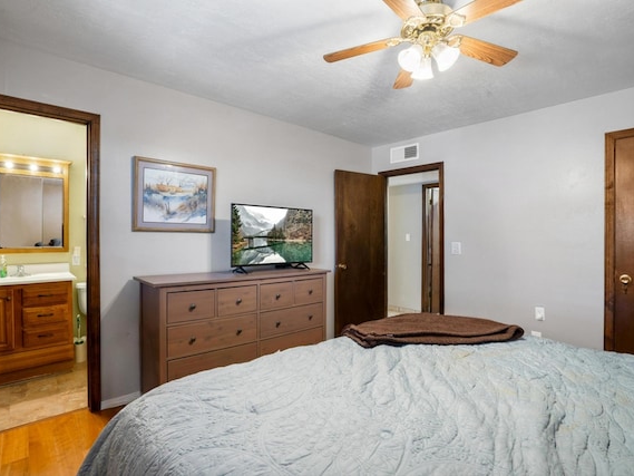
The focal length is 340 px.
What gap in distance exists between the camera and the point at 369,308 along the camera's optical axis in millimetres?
4230

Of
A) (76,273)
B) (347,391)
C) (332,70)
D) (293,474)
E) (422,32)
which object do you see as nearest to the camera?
(293,474)

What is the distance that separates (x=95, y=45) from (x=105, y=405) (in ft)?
8.08

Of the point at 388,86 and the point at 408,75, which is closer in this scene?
the point at 408,75

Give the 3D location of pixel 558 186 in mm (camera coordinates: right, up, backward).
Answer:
(2148, 457, -3118)

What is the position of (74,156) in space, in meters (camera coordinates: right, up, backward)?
(-2.64, 0.88, -3.63)

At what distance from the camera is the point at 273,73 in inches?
97.2

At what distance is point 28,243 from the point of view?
3.38 metres

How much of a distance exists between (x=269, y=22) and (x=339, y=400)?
1.92m

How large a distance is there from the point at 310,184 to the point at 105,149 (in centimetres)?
201

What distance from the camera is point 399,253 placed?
581 centimetres

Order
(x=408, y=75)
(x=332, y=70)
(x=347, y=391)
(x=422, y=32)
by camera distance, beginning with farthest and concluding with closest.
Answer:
(x=332, y=70)
(x=408, y=75)
(x=422, y=32)
(x=347, y=391)

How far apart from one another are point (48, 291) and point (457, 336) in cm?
349

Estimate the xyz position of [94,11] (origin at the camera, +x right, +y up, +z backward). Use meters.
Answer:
(-1.17, 1.19, -1.76)

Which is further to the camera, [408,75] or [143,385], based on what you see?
[143,385]

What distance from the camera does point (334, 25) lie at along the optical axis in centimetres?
191

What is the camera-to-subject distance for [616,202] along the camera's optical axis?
2.85 m

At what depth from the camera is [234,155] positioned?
3.15 metres

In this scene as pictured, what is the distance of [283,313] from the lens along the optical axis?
288 centimetres

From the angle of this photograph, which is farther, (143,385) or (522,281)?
(522,281)

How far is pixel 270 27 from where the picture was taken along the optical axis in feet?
6.34

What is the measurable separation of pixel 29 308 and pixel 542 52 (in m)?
4.50

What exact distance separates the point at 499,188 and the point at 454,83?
132 cm
